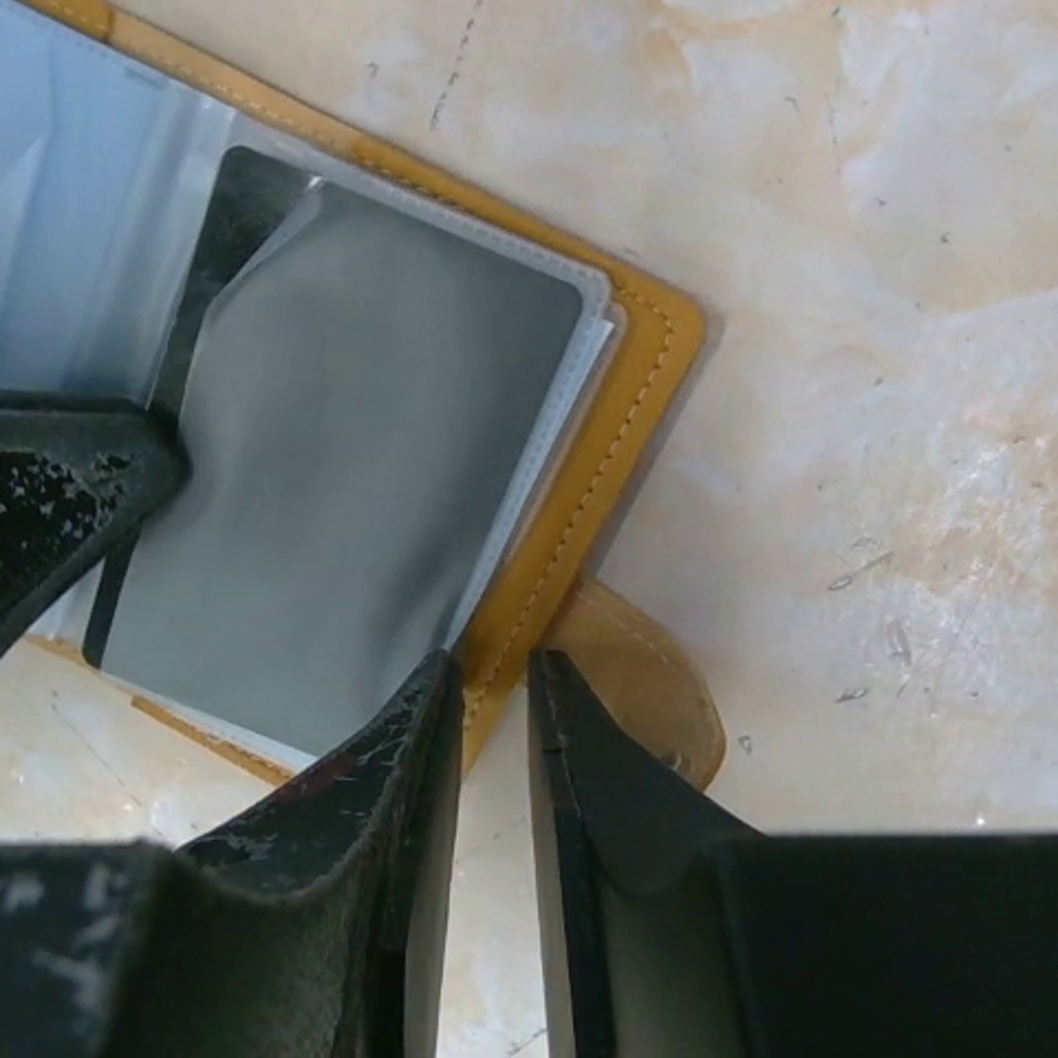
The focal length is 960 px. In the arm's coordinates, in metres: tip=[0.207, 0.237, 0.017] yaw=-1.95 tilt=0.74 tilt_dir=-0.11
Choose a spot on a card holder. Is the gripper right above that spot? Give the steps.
Card holder: at (9, 287)
Spot straight below the gripper: (500, 661)
Error right in the picture ≈ -0.083 m
Error up in the picture ≈ 0.059 m
Picture right, in the arm's axes = (cos(yaw), sin(yaw)) = (cos(-1.95), sin(-1.95)) = (-0.370, -0.929)
Picture up, in the arm's axes = (-sin(yaw), cos(yaw)) = (0.929, -0.370)
Move = error right * picture right + error up * picture up = -0.083 * (-0.370, -0.929) + 0.059 * (0.929, -0.370) = (0.086, 0.055) m
Goal = tip + move = (0.207, 0.237) + (0.086, 0.055) = (0.293, 0.292) m
Length of the move = sqrt(0.086^2 + 0.055^2) = 0.102 m
Lined up (within 0.02 m)? 0.102 >= 0.02, so no
